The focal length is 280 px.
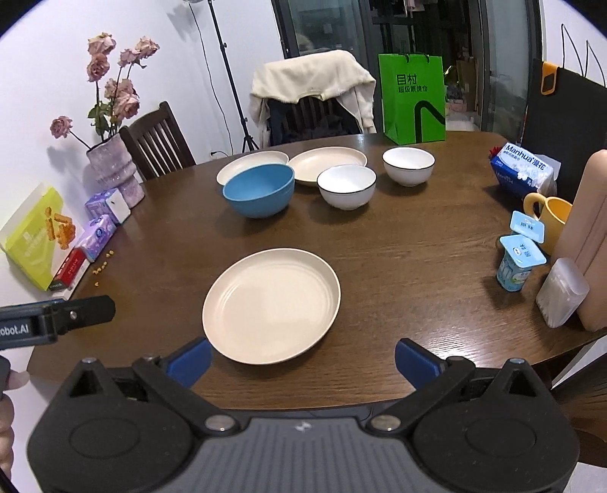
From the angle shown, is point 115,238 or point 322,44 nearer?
point 115,238

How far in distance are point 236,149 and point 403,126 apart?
150.9 cm

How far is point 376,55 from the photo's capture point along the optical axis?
1.596 metres

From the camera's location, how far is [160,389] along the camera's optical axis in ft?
0.214

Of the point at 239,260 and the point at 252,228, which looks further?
the point at 252,228

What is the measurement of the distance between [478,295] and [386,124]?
63.2cm

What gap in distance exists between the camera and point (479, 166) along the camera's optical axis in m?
0.598

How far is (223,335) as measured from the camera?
376 mm

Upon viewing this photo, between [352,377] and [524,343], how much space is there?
0.245m

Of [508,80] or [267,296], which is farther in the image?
[508,80]

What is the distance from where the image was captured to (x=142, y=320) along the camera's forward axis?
1.424 ft

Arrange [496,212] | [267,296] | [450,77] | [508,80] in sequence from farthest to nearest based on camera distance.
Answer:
1. [450,77]
2. [508,80]
3. [496,212]
4. [267,296]

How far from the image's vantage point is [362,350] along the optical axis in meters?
0.339

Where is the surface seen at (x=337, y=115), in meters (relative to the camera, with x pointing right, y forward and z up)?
(0.180, 1.398, 0.892)

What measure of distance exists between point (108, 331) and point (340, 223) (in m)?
0.489

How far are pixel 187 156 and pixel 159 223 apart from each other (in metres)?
0.827

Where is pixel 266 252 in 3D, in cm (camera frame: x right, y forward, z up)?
(-6.2, 44.9, 3.4)

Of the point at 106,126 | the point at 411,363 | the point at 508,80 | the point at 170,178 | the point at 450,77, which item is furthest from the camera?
the point at 450,77

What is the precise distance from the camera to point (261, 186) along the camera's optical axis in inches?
23.76

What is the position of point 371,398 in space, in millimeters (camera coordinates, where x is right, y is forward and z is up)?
(75, 295, -143)

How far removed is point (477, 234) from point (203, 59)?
190.9 cm

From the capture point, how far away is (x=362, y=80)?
1.209 meters

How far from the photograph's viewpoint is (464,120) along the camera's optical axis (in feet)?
8.602
